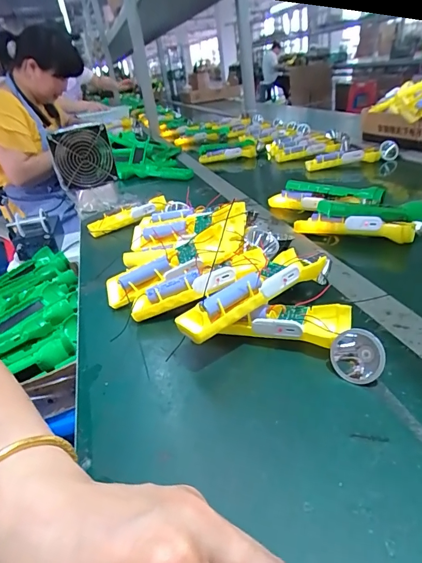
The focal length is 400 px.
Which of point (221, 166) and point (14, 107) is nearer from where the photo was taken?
point (221, 166)

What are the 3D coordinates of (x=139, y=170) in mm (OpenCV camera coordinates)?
(-187, -291, 1039)

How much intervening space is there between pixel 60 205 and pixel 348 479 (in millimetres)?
1383

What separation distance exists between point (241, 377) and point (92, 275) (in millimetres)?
309

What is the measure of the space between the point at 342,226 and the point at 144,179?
598 mm

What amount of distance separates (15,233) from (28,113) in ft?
1.877

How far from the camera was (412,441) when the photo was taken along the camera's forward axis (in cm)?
27.9

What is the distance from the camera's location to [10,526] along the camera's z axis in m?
0.162

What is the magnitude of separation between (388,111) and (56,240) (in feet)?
3.188

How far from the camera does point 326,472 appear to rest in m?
0.268

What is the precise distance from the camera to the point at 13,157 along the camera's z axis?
1402 millimetres

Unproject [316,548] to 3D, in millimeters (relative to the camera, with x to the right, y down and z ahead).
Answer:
(62, 157, 233)

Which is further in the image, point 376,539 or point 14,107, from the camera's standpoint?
point 14,107

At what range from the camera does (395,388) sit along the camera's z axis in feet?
1.060

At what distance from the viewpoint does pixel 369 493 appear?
0.251 meters

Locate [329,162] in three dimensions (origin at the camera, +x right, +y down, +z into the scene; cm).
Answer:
(27.6, -27.6, 92.1)

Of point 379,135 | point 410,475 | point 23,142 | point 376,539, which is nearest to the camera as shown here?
point 376,539

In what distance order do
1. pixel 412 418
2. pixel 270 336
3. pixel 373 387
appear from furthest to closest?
pixel 270 336
pixel 373 387
pixel 412 418

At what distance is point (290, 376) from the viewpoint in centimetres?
35.0

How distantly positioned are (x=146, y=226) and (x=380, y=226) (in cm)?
33.1

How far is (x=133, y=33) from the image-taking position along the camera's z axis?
146.6cm

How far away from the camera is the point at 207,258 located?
46.2cm
